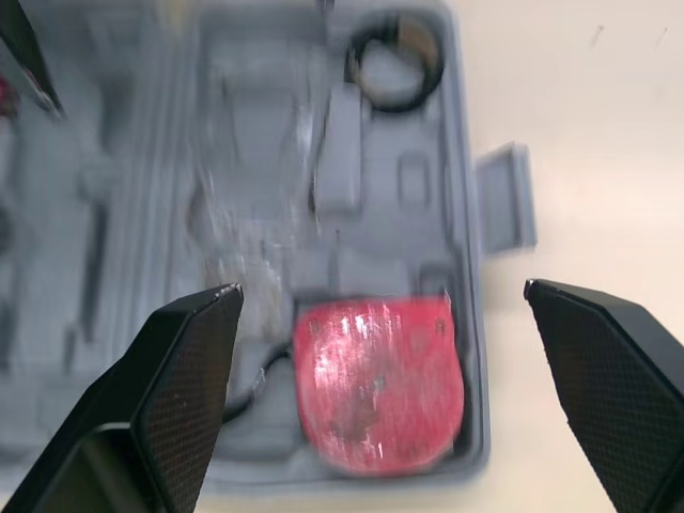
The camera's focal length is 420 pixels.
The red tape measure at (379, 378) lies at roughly 14.7 centimetres from the camera.
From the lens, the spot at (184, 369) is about 6.7 centimetres away.
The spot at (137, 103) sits 18.3 centimetres from the camera.
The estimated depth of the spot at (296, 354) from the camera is 14.8 centimetres.
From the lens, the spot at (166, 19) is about 18.8 centimetres away.
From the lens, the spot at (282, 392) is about 15.8 centimetres away.
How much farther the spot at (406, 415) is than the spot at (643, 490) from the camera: 8.3 centimetres.
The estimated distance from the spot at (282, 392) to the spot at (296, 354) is 2.1 centimetres.
